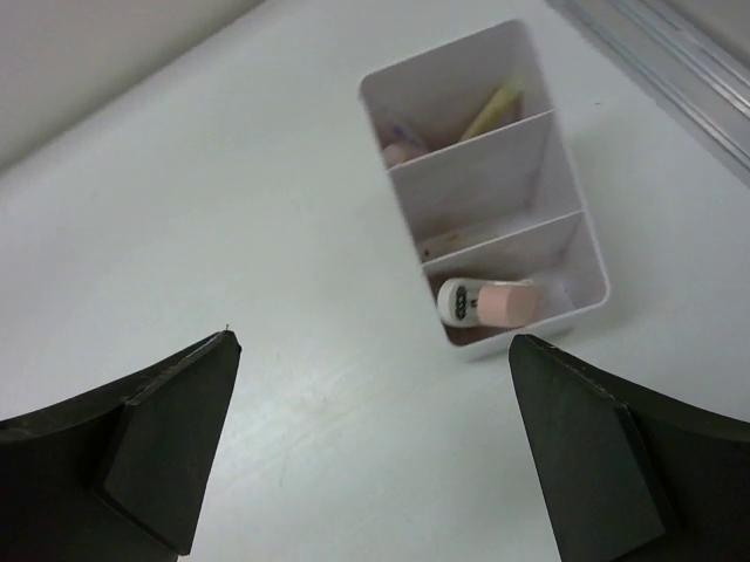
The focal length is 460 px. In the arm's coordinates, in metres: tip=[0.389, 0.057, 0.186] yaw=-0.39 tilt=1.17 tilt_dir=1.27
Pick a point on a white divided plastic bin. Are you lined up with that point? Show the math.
White divided plastic bin: pixel (493, 205)
Where the gripper would land if lowered vertically: (430, 387)
Gap right in the image ≈ 0.051 m
Gap up in the image ≈ 0.114 m
Image right, in the arm's axes = (cos(yaw), sin(yaw)) = (cos(-0.39), sin(-0.39)) = (0.925, -0.380)
Image up, in the arm's axes = (-sin(yaw), cos(yaw)) = (0.380, 0.925)
Move = gap right * image right + gap up * image up = 0.051 * (0.925, -0.380) + 0.114 * (0.380, 0.925) = (0.090, 0.086) m
New position = tip + move = (0.389, 0.057) + (0.090, 0.086) = (0.479, 0.143) m
Length of the move = sqrt(0.090^2 + 0.086^2) = 0.124 m
Lined up (within 0.02 m)? 0.124 >= 0.02, so no
